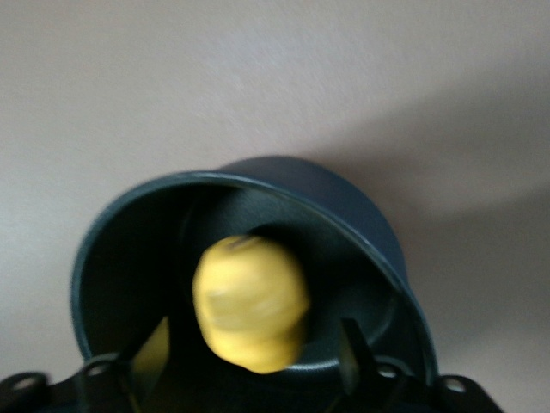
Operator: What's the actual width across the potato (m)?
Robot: 0.061
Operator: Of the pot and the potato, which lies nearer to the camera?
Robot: pot
